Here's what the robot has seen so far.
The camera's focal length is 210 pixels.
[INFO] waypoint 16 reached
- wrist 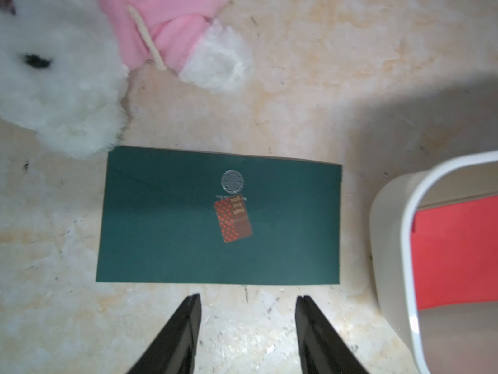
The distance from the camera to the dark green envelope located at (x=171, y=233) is 7.5 inches.
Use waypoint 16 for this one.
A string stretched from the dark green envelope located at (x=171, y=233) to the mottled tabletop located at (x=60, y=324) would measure 4.4 inches.
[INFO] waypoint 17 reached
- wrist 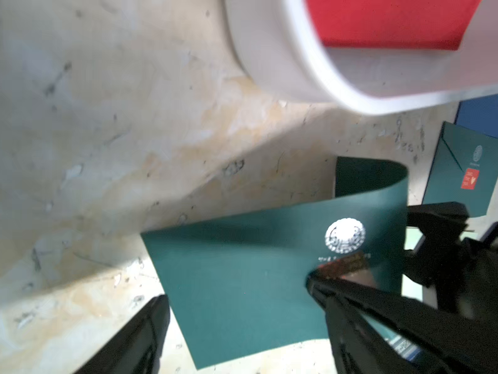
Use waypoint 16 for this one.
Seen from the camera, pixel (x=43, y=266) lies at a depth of 7.0 inches.
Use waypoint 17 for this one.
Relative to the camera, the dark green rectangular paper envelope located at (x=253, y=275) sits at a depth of 4.9 inches.
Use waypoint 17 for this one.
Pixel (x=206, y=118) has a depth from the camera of 4.6 inches.
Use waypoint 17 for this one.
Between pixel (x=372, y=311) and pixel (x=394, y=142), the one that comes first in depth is pixel (x=372, y=311).
